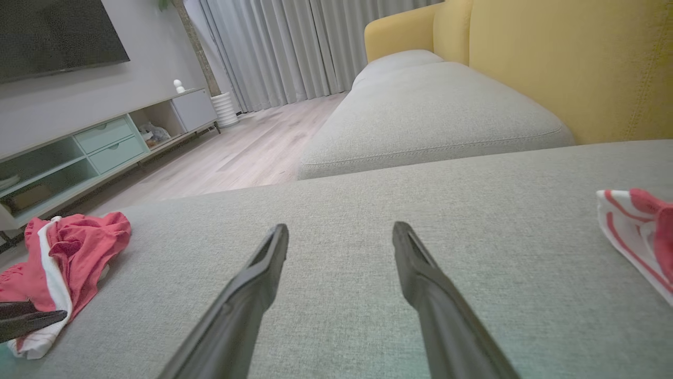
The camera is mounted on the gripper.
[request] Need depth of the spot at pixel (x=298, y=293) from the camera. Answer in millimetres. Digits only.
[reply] 187
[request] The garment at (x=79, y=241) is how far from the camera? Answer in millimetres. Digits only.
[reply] 277
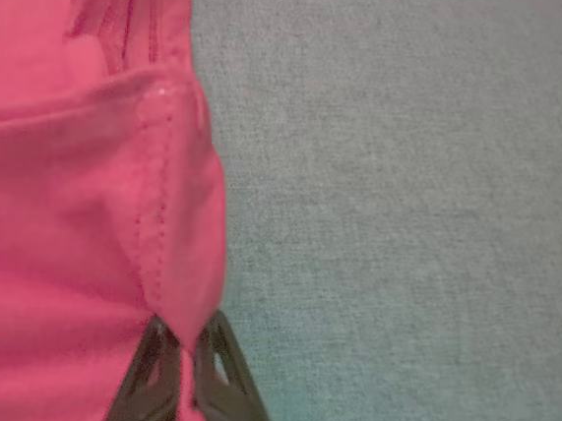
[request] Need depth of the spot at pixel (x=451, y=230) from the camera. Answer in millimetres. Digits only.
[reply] 179
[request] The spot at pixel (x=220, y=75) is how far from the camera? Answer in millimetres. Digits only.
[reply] 181
